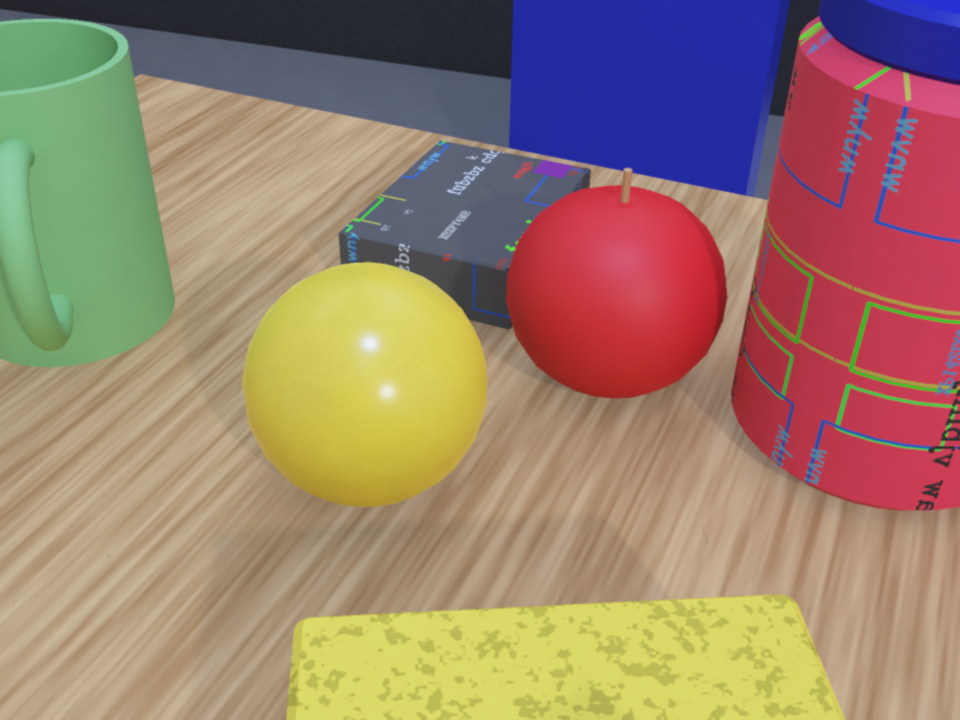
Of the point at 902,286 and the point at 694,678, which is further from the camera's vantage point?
the point at 902,286

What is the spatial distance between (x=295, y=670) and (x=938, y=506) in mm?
186

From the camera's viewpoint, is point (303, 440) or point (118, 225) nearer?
point (303, 440)

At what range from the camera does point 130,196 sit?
0.337m

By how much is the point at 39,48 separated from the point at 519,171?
7.04 inches

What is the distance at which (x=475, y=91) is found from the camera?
2830 millimetres

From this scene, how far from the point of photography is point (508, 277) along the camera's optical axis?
329 millimetres

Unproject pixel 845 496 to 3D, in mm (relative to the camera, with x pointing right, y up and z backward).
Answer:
(103, -38, -295)

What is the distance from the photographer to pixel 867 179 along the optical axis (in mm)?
248

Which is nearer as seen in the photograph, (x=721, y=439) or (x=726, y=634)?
(x=726, y=634)

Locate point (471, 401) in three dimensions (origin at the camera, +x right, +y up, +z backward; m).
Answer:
(-0.002, -0.011, -0.274)

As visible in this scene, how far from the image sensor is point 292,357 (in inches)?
10.27

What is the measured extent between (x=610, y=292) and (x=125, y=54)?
0.166 meters

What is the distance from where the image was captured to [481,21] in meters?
2.841

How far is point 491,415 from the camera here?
33.2 cm

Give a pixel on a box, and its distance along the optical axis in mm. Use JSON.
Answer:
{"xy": [460, 221], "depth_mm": 384}

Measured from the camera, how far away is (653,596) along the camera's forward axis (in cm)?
27.3

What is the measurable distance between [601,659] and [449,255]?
187 millimetres
